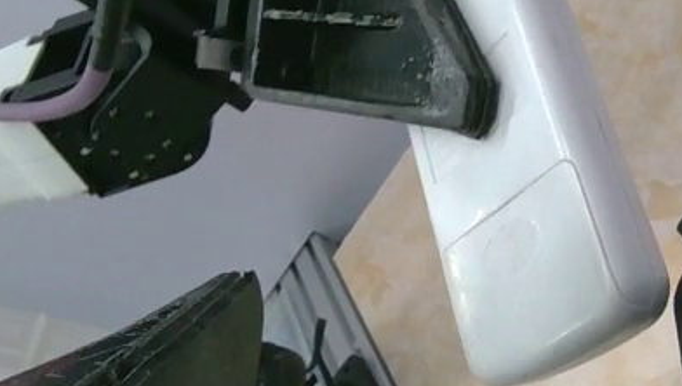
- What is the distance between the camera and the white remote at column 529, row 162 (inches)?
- around 6.0 inches
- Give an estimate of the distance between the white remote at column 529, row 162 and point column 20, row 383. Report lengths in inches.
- around 3.9 inches
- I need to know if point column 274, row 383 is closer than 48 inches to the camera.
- yep
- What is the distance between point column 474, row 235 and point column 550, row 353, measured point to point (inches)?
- around 1.3 inches
